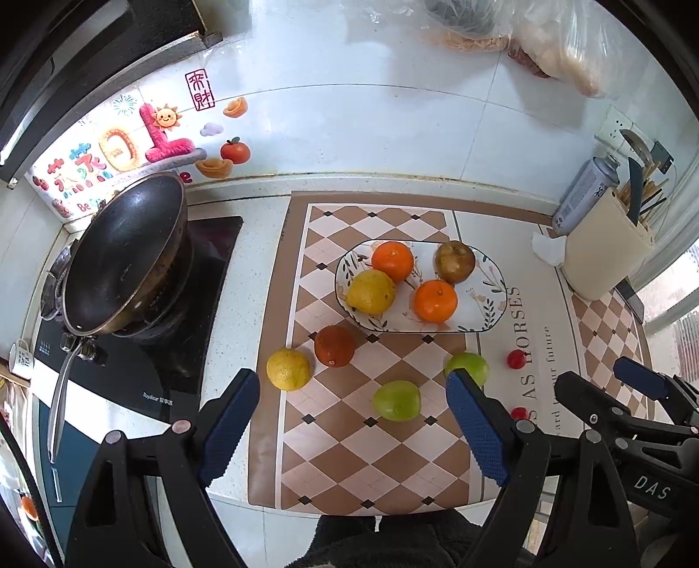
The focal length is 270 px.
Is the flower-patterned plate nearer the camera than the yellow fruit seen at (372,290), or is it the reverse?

yellow fruit

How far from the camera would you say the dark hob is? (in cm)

34.7

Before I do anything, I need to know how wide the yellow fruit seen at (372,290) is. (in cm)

6.1

